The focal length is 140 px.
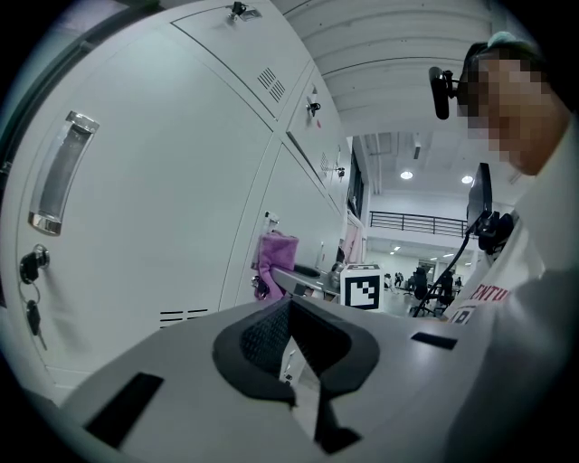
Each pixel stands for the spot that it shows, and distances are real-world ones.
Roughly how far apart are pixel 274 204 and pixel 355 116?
1857 mm

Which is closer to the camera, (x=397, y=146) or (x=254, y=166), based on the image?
(x=254, y=166)

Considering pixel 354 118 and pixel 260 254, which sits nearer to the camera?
pixel 260 254

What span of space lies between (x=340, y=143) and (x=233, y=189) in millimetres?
634

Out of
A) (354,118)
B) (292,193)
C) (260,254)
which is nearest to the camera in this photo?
(260,254)

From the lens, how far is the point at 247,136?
184 millimetres

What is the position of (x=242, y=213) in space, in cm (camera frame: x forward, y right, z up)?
(20.2, -7.2, 2.7)

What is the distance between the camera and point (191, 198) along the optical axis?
13.7 centimetres

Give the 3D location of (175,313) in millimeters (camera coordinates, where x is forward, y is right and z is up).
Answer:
(125, -144, -103)

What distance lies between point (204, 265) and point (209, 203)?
8.0 cm

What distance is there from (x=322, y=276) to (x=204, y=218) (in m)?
0.222

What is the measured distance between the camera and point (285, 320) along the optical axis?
9.3 cm

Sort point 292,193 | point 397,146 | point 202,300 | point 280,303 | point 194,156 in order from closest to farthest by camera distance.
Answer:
point 280,303 → point 194,156 → point 202,300 → point 292,193 → point 397,146

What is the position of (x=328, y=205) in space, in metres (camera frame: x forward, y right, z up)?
(0.515, 0.152, 0.101)

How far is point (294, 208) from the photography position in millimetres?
317

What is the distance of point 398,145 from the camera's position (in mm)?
3644

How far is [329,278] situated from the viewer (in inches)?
9.13

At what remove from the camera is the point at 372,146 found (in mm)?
4263

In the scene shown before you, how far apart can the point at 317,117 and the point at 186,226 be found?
0.469 meters

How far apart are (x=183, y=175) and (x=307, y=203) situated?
0.968 ft

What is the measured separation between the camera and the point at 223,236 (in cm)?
18.0

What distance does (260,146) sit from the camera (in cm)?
20.8

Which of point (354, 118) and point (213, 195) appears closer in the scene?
point (213, 195)
